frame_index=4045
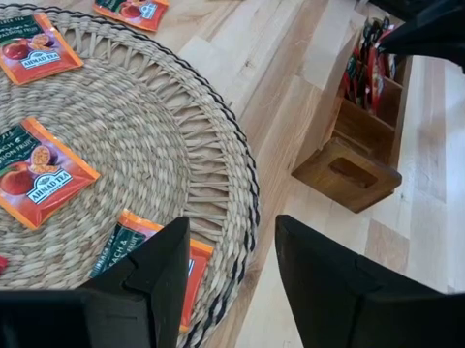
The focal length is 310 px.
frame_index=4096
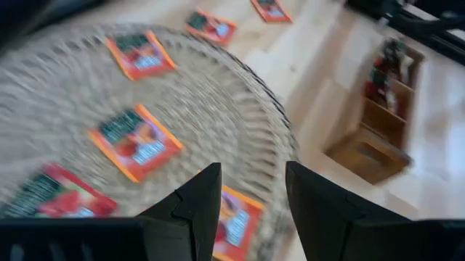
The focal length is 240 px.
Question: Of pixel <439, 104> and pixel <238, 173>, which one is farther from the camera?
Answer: pixel <439, 104>

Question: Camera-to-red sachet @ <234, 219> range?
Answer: approximately 228 millimetres

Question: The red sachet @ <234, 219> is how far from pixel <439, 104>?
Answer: approximately 456 millimetres

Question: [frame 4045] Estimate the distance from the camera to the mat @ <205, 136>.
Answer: approximately 298 millimetres

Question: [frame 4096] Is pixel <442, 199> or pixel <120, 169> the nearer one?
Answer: pixel <120, 169>

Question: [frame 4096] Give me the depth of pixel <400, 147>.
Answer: approximately 300 millimetres

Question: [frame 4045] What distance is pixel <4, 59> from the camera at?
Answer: approximately 256 millimetres

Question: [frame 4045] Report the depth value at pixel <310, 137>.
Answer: approximately 359 millimetres

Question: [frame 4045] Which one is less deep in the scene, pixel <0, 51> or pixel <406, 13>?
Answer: pixel <0, 51>

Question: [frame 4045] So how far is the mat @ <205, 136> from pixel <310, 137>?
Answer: approximately 128 millimetres

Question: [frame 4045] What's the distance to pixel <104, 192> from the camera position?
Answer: approximately 236 millimetres

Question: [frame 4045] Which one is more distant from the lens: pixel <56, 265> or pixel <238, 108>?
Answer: pixel <238, 108>

